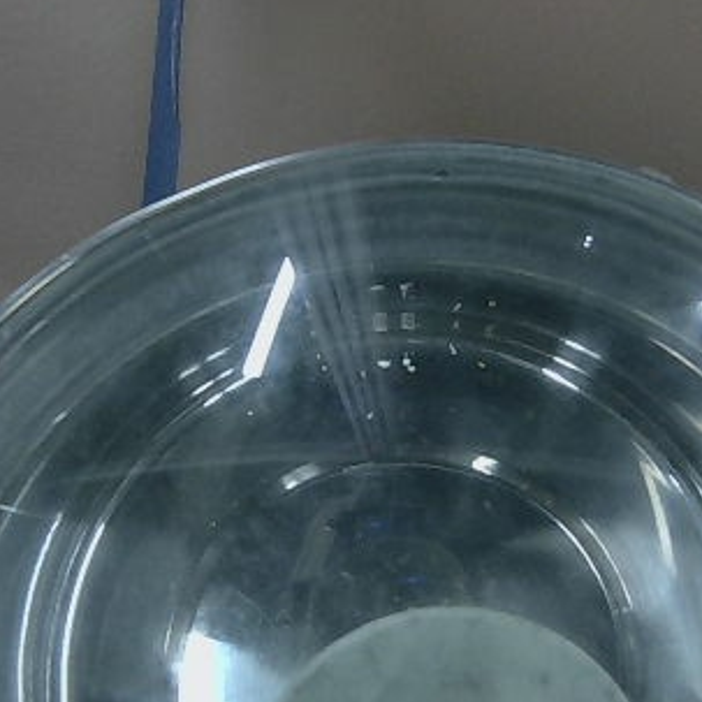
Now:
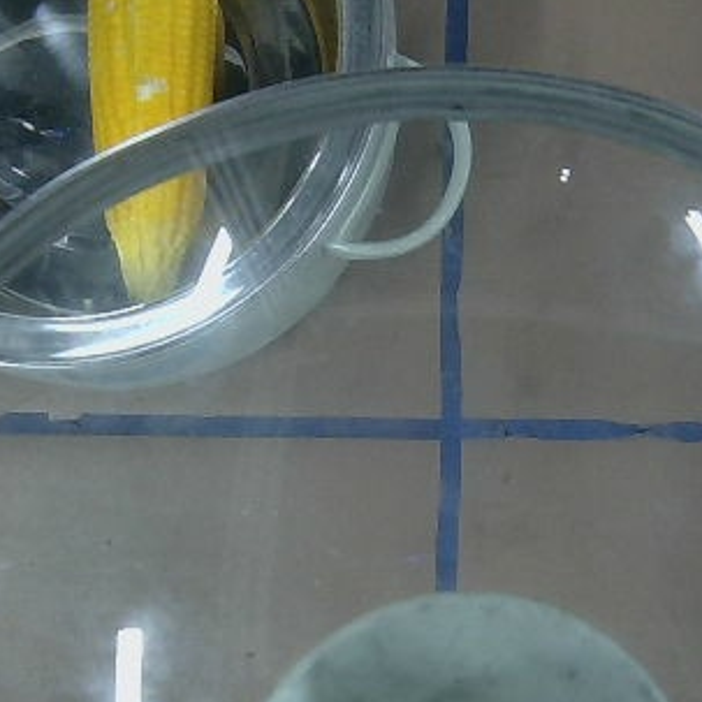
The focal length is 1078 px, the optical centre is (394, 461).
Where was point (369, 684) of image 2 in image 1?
moved
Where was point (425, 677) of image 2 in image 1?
moved
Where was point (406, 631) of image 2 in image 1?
moved
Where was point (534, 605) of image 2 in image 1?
moved
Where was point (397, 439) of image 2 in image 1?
out of view
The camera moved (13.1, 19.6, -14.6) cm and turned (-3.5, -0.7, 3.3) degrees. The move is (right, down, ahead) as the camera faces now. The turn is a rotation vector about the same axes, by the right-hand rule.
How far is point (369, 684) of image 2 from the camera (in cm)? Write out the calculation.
Same point in image 1: it moved, so can't triangulate
Depth by eye ≈ 16.0 cm
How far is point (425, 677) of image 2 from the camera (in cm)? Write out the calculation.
Same point in image 1: it moved, so can't triangulate
Depth by eye ≈ 16.0 cm
